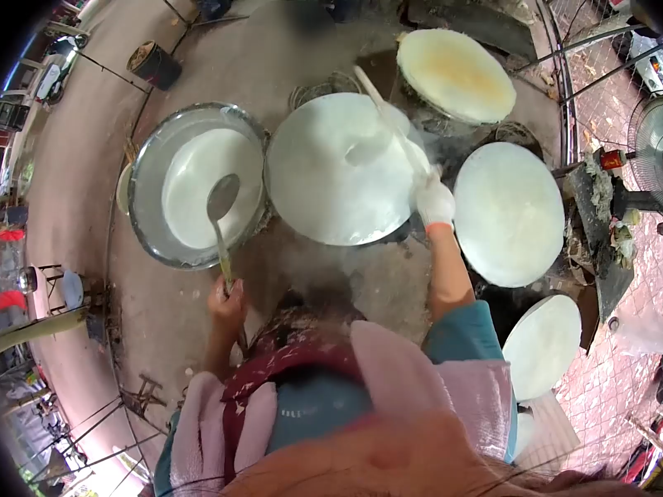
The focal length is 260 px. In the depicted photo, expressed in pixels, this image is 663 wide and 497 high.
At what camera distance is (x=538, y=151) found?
903mm

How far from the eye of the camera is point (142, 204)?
703mm

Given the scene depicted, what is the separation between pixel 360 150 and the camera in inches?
22.10

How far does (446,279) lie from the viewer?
16.54 inches

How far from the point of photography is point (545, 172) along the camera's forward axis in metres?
0.515

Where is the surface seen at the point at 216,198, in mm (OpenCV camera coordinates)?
(-210, -92, 426)

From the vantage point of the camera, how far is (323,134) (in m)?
0.567

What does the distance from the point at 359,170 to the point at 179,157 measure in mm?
713

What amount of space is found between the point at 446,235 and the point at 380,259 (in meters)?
0.884

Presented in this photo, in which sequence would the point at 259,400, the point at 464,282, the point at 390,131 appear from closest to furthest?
1. the point at 259,400
2. the point at 464,282
3. the point at 390,131

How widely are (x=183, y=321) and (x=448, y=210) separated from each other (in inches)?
69.03

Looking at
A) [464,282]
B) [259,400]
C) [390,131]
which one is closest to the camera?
[259,400]

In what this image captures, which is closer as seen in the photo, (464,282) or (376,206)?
(464,282)

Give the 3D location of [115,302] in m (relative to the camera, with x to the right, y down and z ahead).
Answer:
(-1.834, 0.404, 1.528)

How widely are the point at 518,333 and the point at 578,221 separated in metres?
0.539

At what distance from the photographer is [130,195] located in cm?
67.5

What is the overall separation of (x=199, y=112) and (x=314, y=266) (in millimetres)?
925

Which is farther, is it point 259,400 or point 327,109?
point 327,109

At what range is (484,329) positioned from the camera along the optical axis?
315 mm

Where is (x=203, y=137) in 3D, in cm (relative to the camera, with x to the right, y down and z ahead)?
(-47.4, -41.2, 79.1)

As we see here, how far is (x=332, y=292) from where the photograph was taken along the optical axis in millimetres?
1296

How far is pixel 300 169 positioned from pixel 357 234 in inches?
7.94
